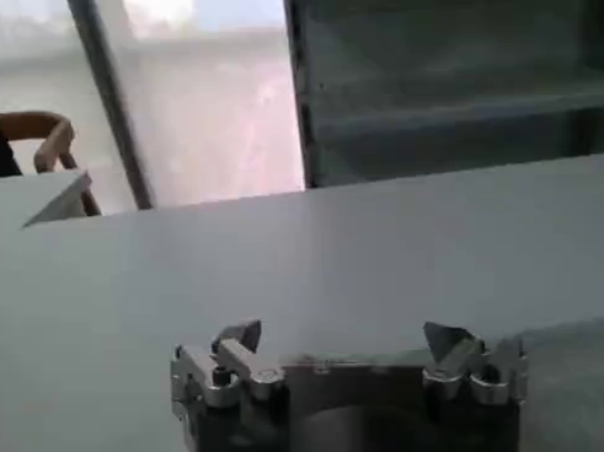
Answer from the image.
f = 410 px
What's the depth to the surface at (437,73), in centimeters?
127.4 centimeters
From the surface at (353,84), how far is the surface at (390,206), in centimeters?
95.8 centimeters
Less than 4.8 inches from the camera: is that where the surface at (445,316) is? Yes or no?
No
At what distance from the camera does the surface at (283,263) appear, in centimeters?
35.3 centimeters
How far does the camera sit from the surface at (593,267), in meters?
0.294 meters
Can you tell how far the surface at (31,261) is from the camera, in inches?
16.3 inches
